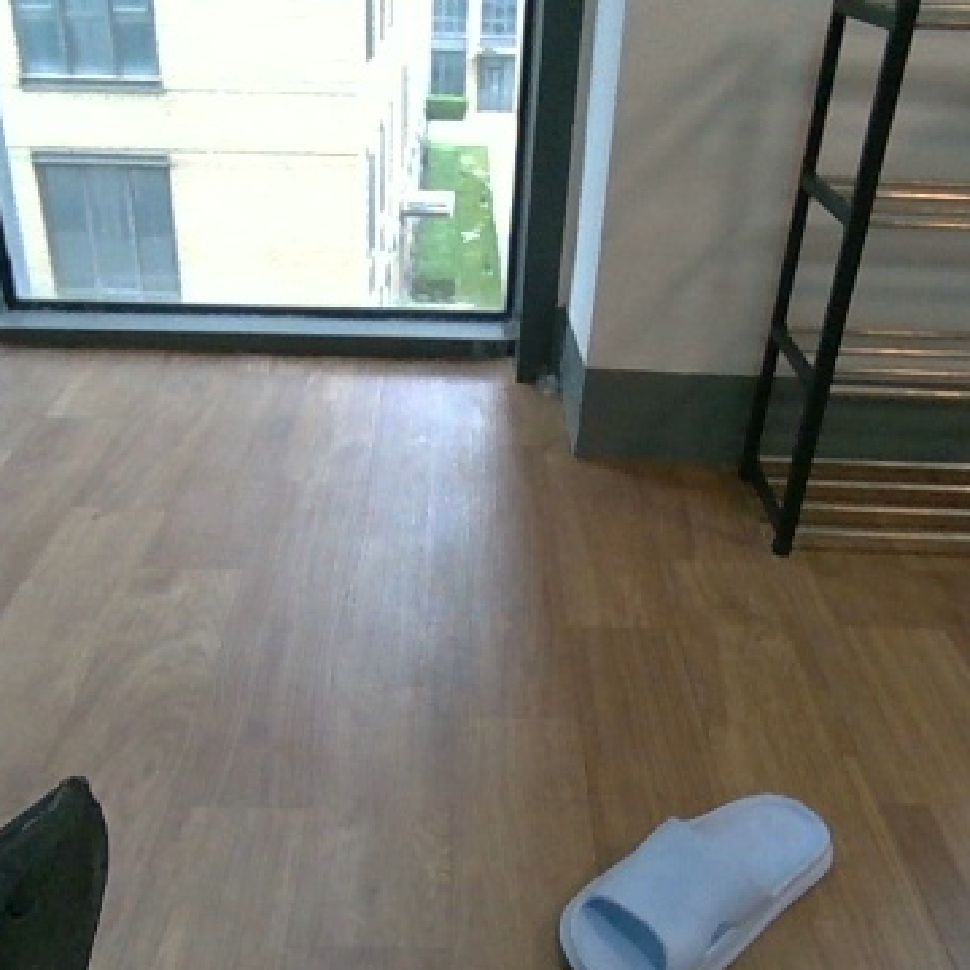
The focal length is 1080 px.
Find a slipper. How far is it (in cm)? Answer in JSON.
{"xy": [672, 912], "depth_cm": 66.2}
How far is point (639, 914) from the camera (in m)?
0.660
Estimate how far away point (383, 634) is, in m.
1.003
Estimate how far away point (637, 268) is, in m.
1.222
